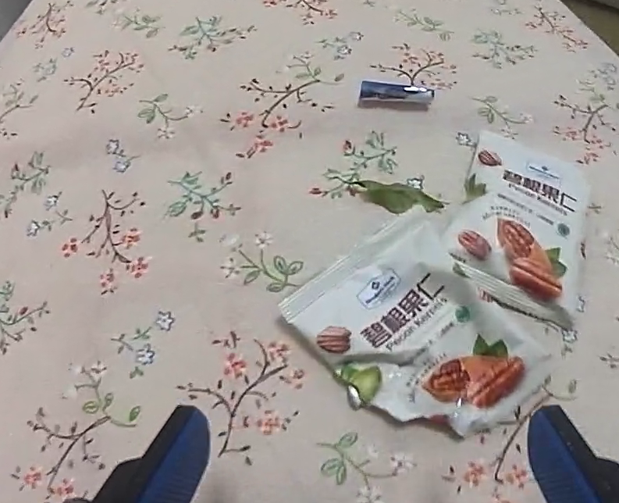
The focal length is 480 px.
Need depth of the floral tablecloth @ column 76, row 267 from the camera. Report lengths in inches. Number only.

8.8

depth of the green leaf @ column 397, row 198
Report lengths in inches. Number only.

9.2

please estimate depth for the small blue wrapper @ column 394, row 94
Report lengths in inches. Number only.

10.3

